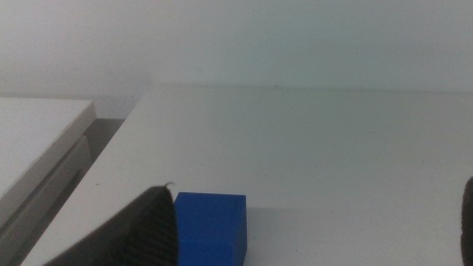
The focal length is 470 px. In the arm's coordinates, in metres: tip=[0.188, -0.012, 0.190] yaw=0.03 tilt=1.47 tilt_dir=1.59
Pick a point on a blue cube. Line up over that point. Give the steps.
Blue cube: pixel (212, 236)
Spot straight below the gripper: below the picture
Error right in the picture: about -0.055 m
Error up in the picture: about 0.143 m
Picture right, in the arm's axes = (cos(yaw), sin(yaw)) = (cos(0.03), sin(0.03)) = (1.000, 0.030)
Picture up, in the arm's axes = (-sin(yaw), cos(yaw)) = (-0.030, 1.000)
Move = error right * picture right + error up * picture up = -0.055 * (1.000, 0.030) + 0.143 * (-0.030, 1.000) = (-0.059, 0.141) m
Target = tip + move = (0.188, -0.012) + (-0.059, 0.141) = (0.129, 0.129) m
Length of the move = sqrt((-0.059)^2 + 0.141^2) = 0.153 m
Lined up before moving (within 0.02 m)? 0.153 >= 0.02, so no
